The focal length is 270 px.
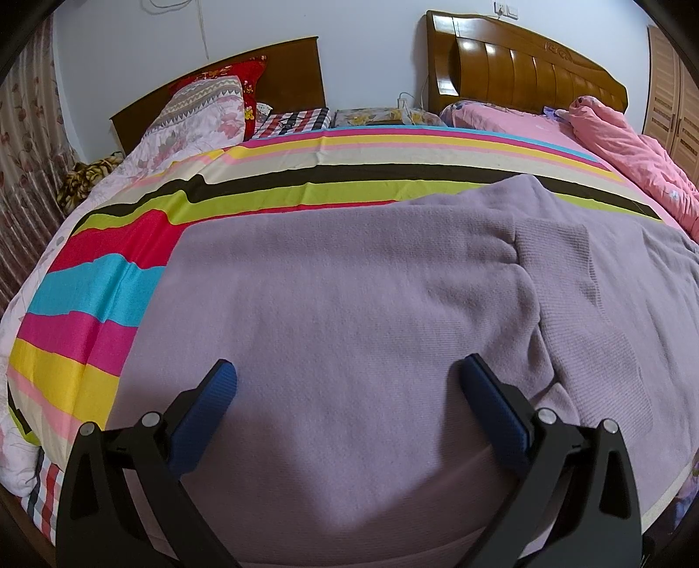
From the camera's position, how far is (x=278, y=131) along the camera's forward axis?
1065mm

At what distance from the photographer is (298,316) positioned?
120mm

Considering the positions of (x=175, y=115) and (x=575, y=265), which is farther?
(x=175, y=115)

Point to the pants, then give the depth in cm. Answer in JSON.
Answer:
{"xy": [350, 306], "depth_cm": 11.9}

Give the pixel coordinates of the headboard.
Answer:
(524,61)

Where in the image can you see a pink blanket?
(621, 144)

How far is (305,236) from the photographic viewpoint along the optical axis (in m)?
0.143

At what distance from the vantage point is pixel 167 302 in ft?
0.443

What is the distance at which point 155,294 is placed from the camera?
0.464 ft

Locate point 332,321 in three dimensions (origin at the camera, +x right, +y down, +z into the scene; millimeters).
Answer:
(-7, 15, 116)

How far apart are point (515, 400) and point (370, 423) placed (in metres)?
0.052

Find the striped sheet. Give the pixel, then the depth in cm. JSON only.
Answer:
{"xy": [271, 184], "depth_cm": 27.0}

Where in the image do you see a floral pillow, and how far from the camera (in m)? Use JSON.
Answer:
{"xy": [197, 114], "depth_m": 0.877}

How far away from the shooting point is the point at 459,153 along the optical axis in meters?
0.302

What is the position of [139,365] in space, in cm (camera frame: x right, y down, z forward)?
(-11.0, 4.1, 10.8)

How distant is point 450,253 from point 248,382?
11.3 cm

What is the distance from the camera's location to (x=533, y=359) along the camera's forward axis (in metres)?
0.094

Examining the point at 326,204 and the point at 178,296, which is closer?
the point at 178,296

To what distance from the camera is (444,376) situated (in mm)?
99

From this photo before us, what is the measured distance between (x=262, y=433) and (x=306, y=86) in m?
1.613

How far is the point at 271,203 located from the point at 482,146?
312 millimetres

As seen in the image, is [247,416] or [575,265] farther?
[575,265]
